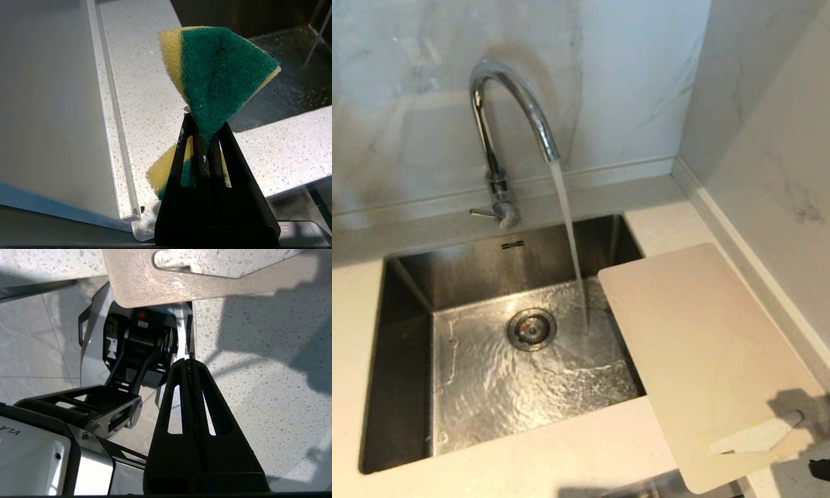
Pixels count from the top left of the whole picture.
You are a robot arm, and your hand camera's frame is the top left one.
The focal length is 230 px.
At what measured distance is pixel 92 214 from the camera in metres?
0.19

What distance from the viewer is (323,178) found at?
0.28 meters

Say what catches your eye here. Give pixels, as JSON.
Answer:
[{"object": "sponge", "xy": [217, 72]}]

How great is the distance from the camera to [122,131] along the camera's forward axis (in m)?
0.34

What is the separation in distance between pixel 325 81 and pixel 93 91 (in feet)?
2.10

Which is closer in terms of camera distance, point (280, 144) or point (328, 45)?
point (280, 144)

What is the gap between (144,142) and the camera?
1.102ft

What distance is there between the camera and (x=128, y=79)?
39.4 cm

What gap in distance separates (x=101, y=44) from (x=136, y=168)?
0.22m

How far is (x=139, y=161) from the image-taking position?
0.32m

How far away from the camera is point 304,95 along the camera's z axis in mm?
597

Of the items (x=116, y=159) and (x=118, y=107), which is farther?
(x=118, y=107)

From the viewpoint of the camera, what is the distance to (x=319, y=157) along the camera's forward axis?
29.6 cm

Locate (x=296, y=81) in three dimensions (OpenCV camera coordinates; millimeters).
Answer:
(376, -124, 621)

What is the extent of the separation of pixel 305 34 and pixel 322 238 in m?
0.72

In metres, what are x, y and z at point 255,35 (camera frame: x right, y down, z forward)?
(0.280, -0.281, 0.689)

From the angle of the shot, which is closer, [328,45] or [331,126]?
[331,126]

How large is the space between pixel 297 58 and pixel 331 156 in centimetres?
47.1
